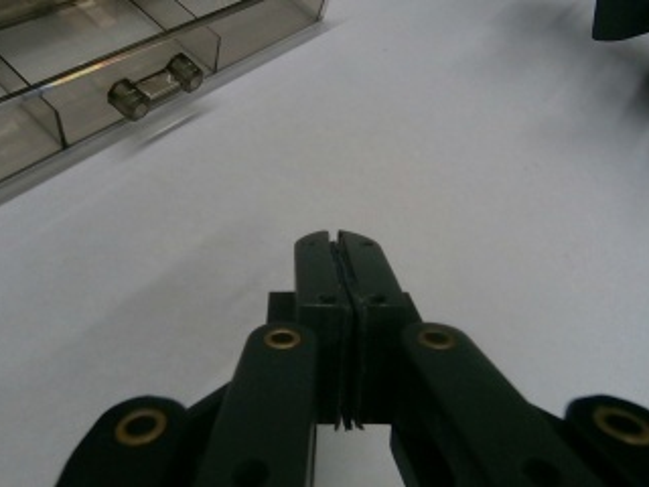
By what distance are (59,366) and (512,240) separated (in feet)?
0.553

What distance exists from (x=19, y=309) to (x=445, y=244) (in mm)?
145

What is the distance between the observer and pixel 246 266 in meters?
0.145

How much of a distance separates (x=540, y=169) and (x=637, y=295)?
68 mm

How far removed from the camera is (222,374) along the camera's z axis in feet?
0.408

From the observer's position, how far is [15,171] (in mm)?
134

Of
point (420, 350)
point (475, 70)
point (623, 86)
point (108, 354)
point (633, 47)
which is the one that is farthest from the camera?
point (633, 47)

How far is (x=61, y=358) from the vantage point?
11.4 centimetres

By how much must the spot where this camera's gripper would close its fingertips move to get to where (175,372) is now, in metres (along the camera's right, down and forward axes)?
(-0.042, 0.029, 0.007)

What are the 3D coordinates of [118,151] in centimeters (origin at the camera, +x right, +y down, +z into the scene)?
(-7.4, -3.3, 15.3)

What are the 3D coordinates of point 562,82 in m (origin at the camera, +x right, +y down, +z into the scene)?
(0.138, -0.094, 0.267)

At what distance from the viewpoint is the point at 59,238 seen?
0.130 m

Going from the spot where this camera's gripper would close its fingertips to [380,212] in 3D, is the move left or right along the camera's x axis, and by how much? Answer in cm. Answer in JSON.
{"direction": "right", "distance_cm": 2.1}

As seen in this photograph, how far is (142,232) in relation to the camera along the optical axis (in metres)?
0.140

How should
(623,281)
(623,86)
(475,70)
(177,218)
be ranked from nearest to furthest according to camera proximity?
(177,218), (623,281), (475,70), (623,86)

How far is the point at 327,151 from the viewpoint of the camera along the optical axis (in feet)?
0.601

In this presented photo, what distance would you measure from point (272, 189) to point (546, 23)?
251mm

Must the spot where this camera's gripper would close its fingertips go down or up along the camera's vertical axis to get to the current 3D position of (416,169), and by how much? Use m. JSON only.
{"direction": "up", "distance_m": 0.039}

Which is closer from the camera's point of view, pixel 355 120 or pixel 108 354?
pixel 108 354

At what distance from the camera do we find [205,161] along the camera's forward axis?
6.38 inches

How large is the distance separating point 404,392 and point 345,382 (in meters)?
0.013

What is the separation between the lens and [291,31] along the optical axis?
0.702ft

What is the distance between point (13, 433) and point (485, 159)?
0.204m

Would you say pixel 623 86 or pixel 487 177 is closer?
pixel 487 177

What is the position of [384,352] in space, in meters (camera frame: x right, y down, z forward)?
(0.010, 0.019, 0.079)

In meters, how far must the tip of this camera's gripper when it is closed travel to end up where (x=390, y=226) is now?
0.064

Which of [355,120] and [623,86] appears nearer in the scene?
[355,120]
